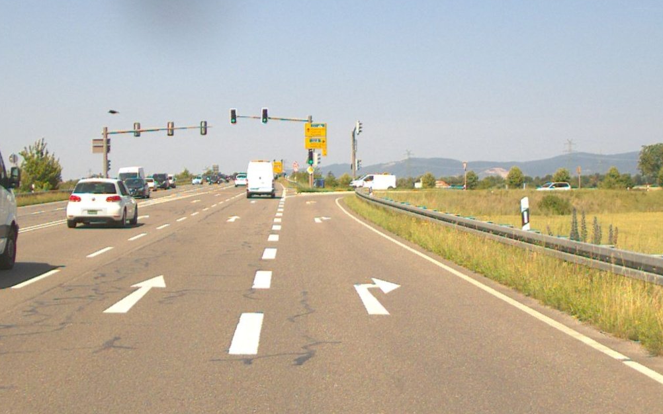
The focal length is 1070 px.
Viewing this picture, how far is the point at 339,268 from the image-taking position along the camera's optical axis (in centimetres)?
1925

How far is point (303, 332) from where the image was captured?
11030mm

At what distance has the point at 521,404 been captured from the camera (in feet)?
24.7

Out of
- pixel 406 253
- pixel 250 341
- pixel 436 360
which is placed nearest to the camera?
pixel 436 360

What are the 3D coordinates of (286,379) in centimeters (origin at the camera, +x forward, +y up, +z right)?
(846, -130, -35)

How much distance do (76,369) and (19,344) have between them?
1505 millimetres

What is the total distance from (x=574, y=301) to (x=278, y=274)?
6286mm

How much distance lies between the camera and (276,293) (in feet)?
48.9

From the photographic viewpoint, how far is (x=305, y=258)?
71.1 feet

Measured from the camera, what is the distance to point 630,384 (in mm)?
8300

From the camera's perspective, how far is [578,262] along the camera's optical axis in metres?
14.9

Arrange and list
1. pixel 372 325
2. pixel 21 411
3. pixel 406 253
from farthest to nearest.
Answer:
pixel 406 253, pixel 372 325, pixel 21 411

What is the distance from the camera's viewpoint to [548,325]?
38.6ft

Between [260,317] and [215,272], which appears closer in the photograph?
[260,317]

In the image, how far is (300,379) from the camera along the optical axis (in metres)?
8.52

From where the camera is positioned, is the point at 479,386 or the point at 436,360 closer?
the point at 479,386

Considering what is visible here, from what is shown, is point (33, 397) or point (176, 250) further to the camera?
point (176, 250)

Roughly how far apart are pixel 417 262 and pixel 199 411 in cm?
1338

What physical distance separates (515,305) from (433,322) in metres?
2.30

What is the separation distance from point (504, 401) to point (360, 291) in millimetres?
7732

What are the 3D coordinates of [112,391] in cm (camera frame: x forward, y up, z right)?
(804, -131, -163)

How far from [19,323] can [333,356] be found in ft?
12.9

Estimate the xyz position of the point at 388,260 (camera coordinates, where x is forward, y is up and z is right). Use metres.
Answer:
(21.32, -1.01, 1.14)
